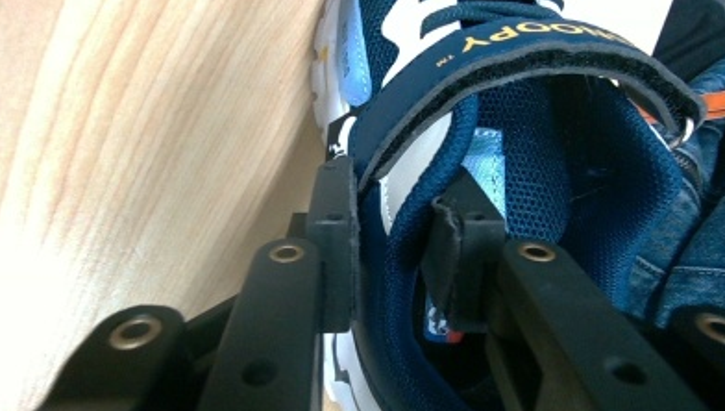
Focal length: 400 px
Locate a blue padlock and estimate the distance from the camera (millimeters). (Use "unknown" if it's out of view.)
unknown

Find the distance between the navy strap located at (x=526, y=54) and the camera. Answer in millimeters. (Use "unknown" if it's out of view.)
92 millimetres.

